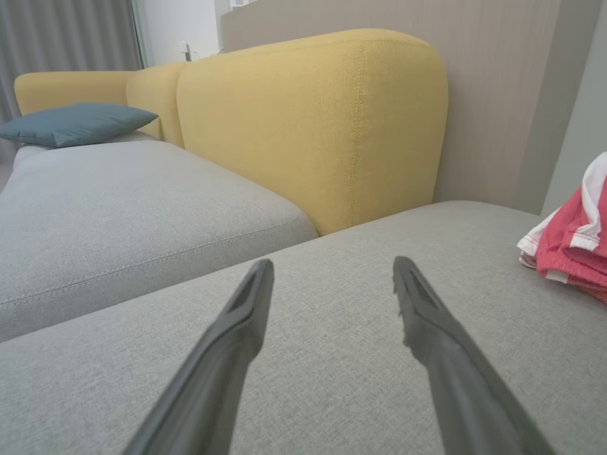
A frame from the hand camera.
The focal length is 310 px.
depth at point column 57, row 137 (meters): 1.247
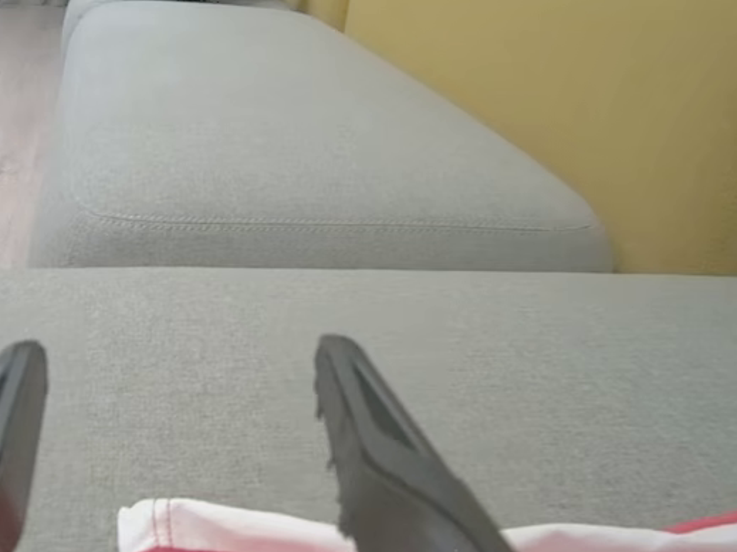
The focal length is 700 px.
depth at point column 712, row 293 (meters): 0.544
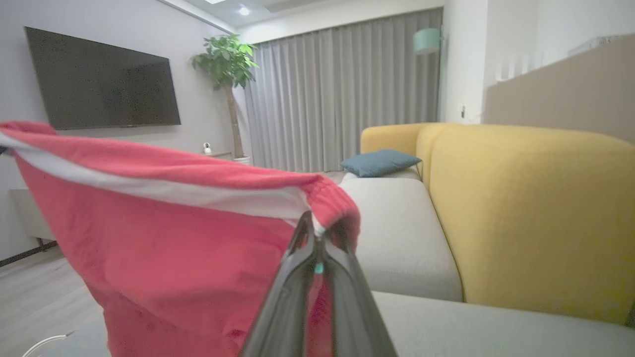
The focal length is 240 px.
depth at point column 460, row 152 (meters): 0.832
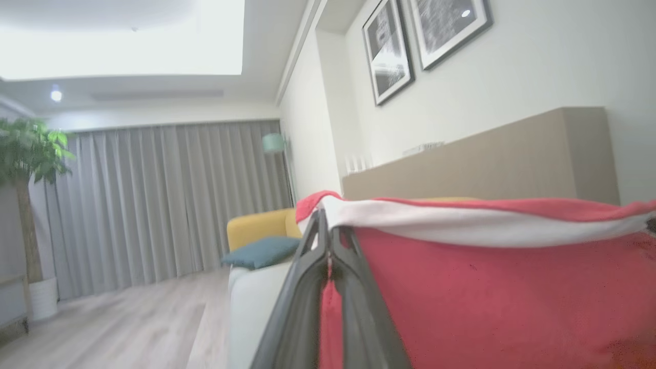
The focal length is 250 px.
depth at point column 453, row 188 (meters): 1.015
